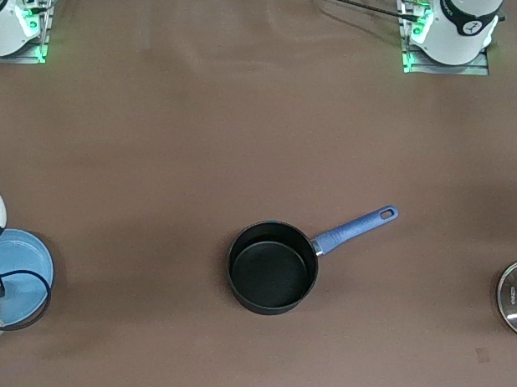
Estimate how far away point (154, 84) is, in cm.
123.5
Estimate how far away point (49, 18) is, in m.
1.291
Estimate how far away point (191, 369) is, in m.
1.032
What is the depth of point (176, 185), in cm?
115.5
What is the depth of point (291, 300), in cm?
107.1
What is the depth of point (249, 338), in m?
1.053
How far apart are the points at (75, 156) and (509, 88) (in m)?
0.979
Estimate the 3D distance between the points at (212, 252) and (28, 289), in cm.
37.1
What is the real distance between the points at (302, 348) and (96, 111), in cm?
68.0
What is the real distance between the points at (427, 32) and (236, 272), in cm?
69.3
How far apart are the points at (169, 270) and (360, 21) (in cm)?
75.0
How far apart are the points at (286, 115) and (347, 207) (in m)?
0.251
